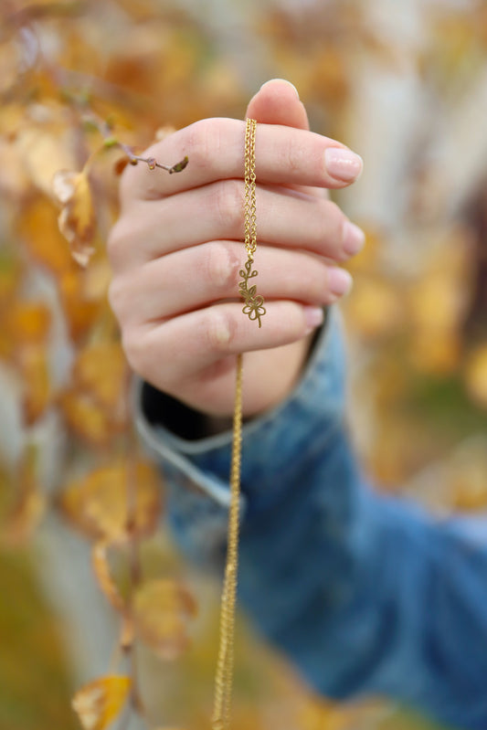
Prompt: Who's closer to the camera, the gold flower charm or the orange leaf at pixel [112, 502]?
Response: the gold flower charm

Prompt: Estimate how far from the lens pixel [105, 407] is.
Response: approx. 39.8 centimeters

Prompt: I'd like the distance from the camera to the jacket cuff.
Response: approx. 38.2 centimeters

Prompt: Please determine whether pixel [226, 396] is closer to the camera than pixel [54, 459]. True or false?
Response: true

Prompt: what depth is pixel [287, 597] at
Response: approx. 49.5 centimeters

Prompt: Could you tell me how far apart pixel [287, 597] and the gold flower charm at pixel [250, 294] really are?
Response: approx. 23.9 centimeters

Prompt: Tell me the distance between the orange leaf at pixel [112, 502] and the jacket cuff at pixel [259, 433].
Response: approx. 6.5 centimeters

